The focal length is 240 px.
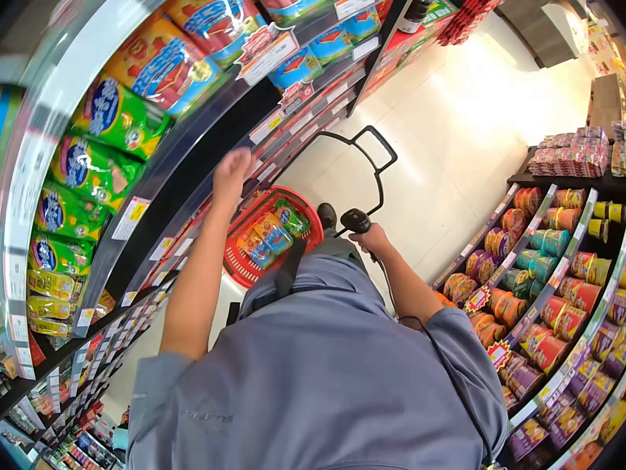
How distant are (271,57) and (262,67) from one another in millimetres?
20

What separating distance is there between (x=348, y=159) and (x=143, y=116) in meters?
1.12

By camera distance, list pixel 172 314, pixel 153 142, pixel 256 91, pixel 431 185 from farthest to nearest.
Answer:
1. pixel 431 185
2. pixel 256 91
3. pixel 172 314
4. pixel 153 142

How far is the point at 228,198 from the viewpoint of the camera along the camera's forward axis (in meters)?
0.42

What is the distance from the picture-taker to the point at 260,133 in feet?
1.74

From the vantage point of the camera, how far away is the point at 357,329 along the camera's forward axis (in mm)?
286

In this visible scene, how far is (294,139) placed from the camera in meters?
0.88

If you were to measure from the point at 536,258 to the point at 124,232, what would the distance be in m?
1.46

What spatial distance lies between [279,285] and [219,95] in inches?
12.29

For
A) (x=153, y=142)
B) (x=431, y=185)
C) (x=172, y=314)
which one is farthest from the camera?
(x=431, y=185)

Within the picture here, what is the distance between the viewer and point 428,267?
4.203 ft

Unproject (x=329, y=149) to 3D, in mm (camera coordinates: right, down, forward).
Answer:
(92, -462, 1239)

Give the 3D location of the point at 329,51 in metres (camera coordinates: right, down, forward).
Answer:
(0.042, -0.434, 0.445)

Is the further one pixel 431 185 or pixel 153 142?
pixel 431 185

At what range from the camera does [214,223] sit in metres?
0.39

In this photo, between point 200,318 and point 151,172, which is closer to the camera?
point 151,172

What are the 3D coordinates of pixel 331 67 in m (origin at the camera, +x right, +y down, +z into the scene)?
(0.049, -0.416, 0.491)

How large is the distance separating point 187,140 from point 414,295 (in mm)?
474

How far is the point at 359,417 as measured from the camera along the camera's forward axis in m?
0.17

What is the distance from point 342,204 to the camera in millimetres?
1312

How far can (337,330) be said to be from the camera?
286 millimetres

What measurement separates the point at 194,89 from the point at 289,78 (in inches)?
10.95

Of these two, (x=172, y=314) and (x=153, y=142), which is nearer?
(x=153, y=142)
